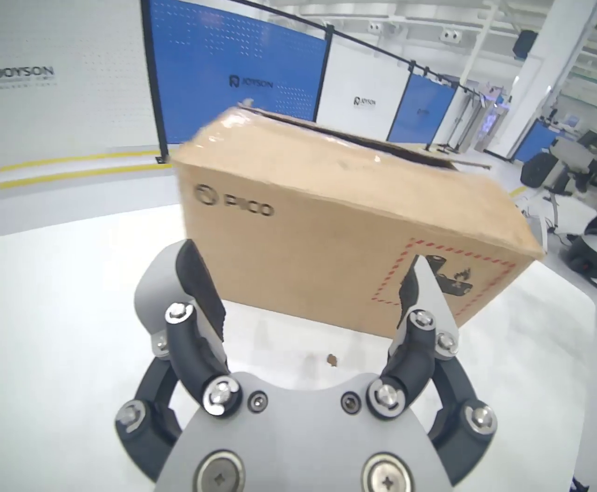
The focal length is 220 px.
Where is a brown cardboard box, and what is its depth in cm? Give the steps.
Position in the image: (309, 222)
Endpoints: (180, 188), (517, 274)
Size in the image = √((517 − 180)² + (274 − 188)²) = 348 px
True size ≈ 28.8 cm
Depth = focal length × true size ÷ size in the image = 220 × 28.8 ÷ 348 = 18.2 cm
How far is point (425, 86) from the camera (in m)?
2.982
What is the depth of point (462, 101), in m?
3.845
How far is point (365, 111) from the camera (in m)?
2.687
